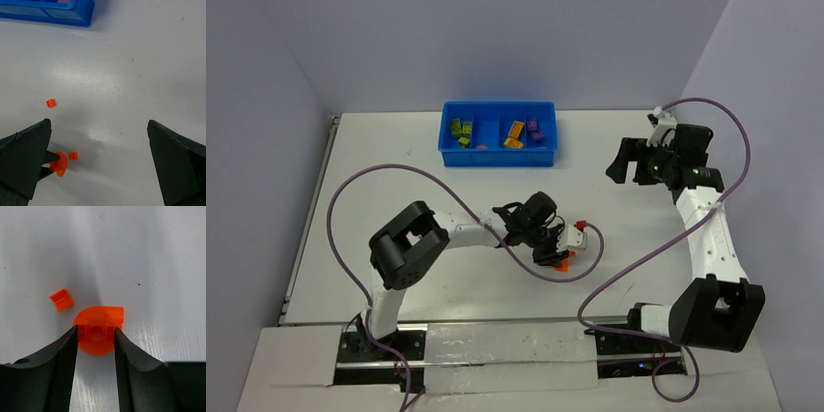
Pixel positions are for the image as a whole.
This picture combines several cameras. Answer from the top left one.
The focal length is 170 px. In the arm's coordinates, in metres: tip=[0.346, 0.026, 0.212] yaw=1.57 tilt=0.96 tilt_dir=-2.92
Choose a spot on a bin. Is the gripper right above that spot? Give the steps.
Bin: pixel (80, 14)
Spot straight below the gripper: (133, 116)
Offset right in the image ≈ -0.095 m
Offset up in the image ≈ 0.200 m
Image right, in the arm's axes = (cos(yaw), sin(yaw)) = (cos(1.57), sin(1.57)) = (0.001, 1.000)
Image up, in the arm's axes = (-sin(yaw), cos(yaw)) = (-1.000, 0.001)
Move = offset right × image right + offset up × image up = -0.095 × (0.001, 1.000) + 0.200 × (-1.000, 0.001) = (-0.200, -0.095) m
New position = tip + move = (0.346, 0.026) + (-0.200, -0.095) = (0.146, -0.069) m
Distance to move = √((-0.200)² + (-0.095)²) = 0.221 m
Lined up (within 0.02 m)? 0.221 ≥ 0.02, so no
